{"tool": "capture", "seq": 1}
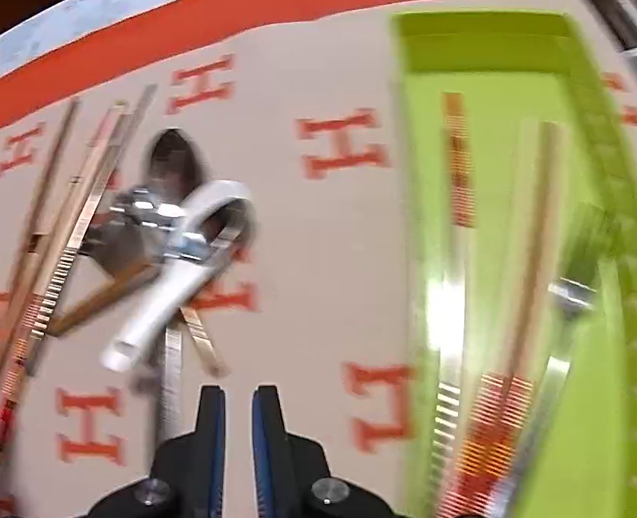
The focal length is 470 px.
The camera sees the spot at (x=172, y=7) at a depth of 37.1 centimetres.
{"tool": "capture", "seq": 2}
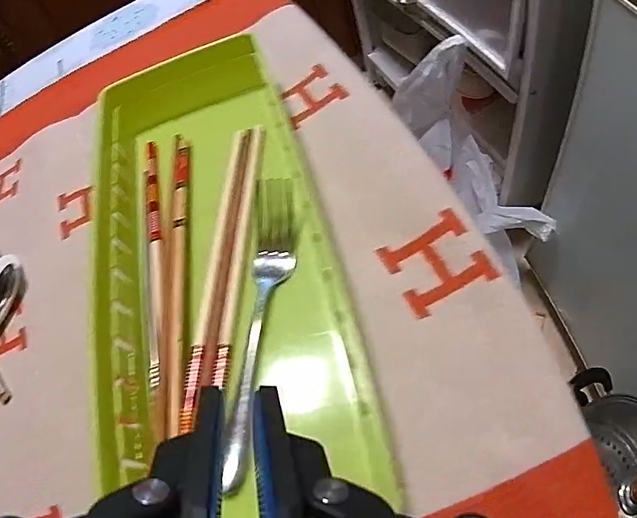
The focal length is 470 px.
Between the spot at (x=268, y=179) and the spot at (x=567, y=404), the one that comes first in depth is the spot at (x=567, y=404).
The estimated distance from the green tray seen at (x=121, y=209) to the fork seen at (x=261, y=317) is 10.7 centimetres.
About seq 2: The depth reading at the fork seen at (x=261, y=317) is 23.3 centimetres.
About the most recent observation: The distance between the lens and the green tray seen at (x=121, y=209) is 25.7 centimetres.
